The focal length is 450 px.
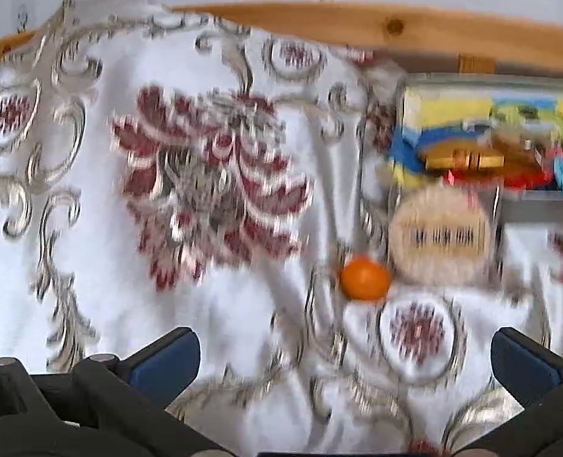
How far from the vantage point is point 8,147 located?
0.317 m

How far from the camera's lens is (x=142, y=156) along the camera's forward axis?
31.1cm

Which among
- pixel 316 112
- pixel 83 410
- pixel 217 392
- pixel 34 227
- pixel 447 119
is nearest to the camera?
pixel 83 410

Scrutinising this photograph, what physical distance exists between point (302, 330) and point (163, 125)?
18.0 cm

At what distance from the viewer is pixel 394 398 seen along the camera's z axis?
24.9cm

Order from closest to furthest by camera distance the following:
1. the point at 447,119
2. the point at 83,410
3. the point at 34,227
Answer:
the point at 83,410, the point at 34,227, the point at 447,119

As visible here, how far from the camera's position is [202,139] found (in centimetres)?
33.7

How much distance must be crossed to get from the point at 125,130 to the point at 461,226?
10.01 inches

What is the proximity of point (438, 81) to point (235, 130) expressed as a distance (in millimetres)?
310

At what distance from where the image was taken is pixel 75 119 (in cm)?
31.9

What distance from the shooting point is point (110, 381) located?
0.088 meters

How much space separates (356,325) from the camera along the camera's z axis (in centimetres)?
28.9

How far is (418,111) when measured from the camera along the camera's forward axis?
0.509 meters

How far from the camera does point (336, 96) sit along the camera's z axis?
0.427m

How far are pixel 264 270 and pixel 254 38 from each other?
253 mm

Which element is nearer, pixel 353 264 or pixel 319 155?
pixel 353 264

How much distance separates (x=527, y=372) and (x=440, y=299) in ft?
0.643

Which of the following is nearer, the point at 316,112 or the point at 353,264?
the point at 353,264

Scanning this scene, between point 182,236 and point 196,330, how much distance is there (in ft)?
0.202

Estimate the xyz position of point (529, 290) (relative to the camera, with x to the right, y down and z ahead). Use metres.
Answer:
(0.173, 0.045, 0.282)

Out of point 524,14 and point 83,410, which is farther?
point 524,14

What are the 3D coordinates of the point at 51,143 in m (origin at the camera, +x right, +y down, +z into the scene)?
(-0.179, -0.063, 0.313)

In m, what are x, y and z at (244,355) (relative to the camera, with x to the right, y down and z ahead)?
(-0.023, 0.077, 0.268)
